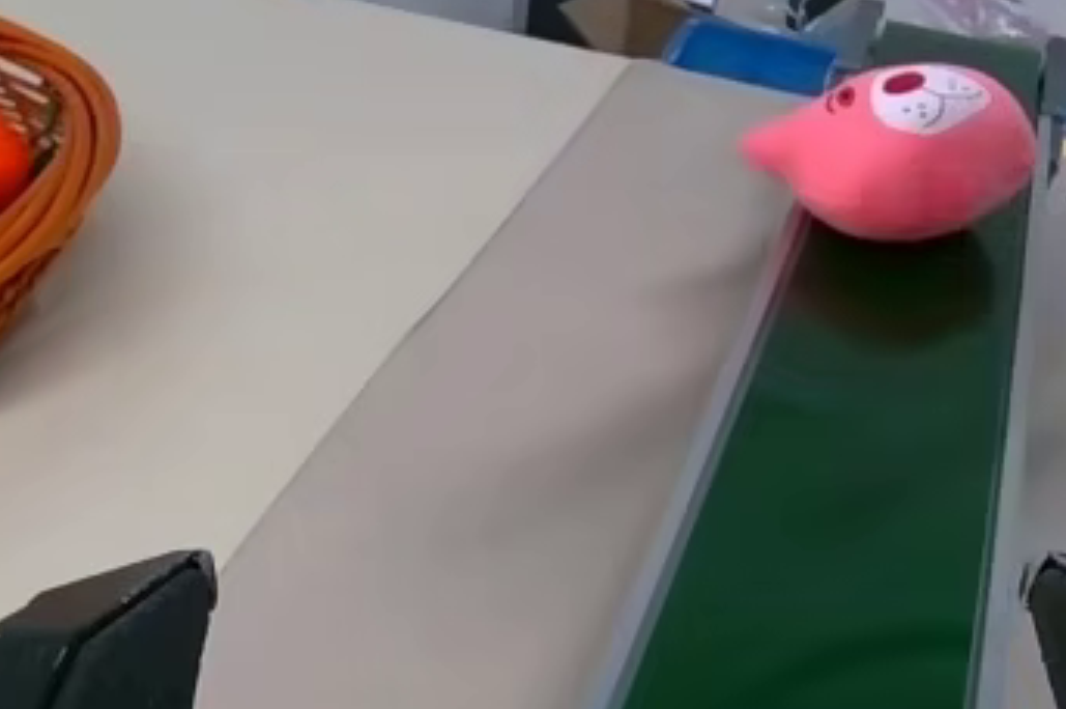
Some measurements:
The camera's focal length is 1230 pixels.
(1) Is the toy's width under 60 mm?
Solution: no
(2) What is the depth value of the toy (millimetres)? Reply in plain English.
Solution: By my estimate, the toy is 408 mm from the camera.
